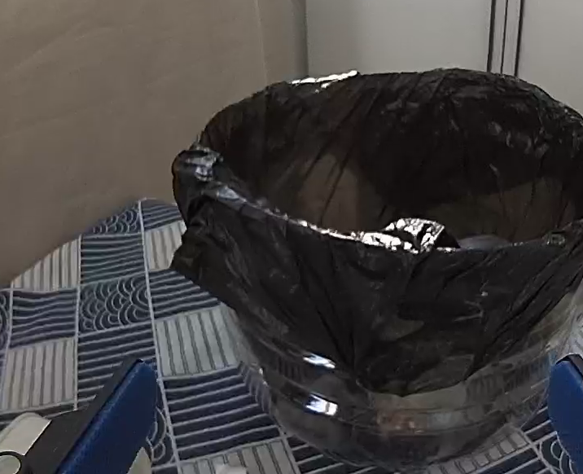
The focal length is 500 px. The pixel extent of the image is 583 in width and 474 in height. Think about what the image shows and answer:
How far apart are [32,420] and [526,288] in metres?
0.30

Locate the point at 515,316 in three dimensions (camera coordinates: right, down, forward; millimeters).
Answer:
(88, 32, 184)

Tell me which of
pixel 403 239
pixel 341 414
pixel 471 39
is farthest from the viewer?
pixel 471 39

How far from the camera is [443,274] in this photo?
0.17 meters

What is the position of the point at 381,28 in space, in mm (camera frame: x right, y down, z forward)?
(206, -496, 1103)

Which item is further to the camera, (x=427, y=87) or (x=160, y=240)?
(x=160, y=240)

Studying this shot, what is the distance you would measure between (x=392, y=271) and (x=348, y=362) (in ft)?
0.18

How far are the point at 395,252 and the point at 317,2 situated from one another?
1133 millimetres

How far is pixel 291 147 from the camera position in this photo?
0.36 meters

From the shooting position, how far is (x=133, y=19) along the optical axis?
1.783 feet

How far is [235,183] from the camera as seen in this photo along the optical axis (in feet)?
0.72

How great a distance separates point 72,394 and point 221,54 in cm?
52.7

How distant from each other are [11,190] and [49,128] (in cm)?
7.7

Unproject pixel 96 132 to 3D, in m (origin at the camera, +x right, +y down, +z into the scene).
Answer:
(-0.227, -0.118, 0.538)

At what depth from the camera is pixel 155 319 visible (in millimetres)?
428

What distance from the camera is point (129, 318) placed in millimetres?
432

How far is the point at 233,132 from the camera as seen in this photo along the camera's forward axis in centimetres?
31.2

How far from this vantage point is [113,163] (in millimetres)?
572

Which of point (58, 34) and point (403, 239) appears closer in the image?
point (403, 239)

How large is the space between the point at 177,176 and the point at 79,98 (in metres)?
0.35

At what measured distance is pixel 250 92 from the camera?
0.79 metres

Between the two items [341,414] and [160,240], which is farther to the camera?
[160,240]

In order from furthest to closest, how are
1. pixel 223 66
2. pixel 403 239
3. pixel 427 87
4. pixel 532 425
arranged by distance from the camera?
1. pixel 223 66
2. pixel 427 87
3. pixel 532 425
4. pixel 403 239
